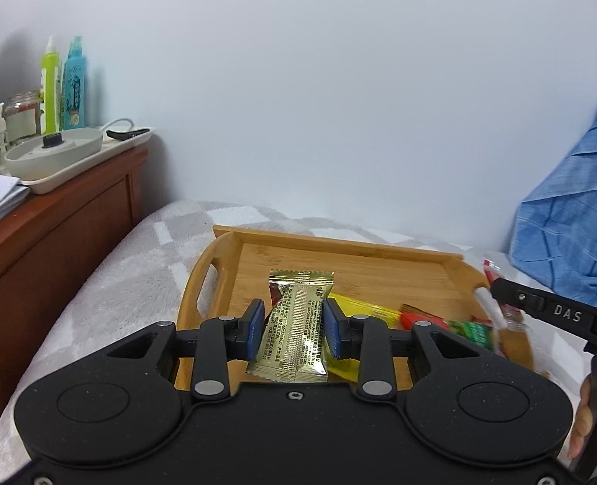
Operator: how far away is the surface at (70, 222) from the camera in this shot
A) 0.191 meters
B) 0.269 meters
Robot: B) 0.269 meters
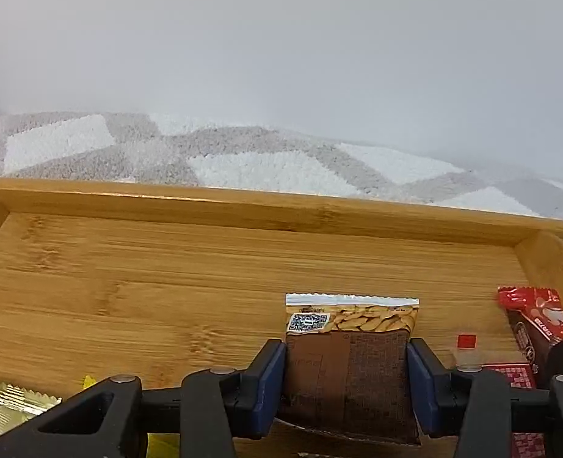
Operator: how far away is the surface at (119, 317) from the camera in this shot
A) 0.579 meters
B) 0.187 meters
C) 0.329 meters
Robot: B) 0.187 meters
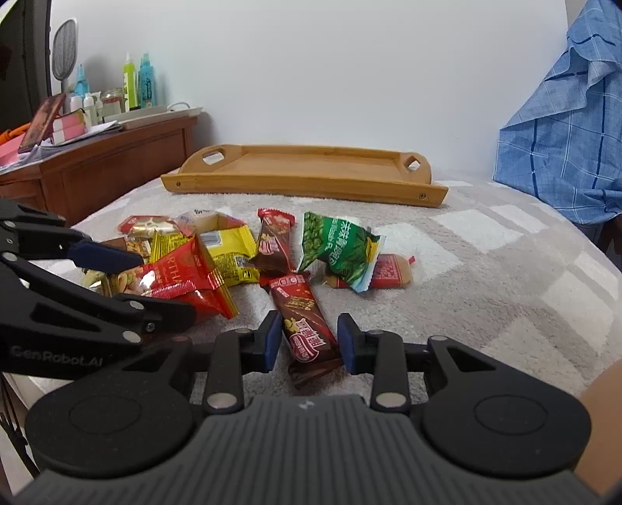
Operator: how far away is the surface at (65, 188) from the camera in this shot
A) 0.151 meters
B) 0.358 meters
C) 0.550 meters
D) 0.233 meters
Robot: B) 0.358 meters
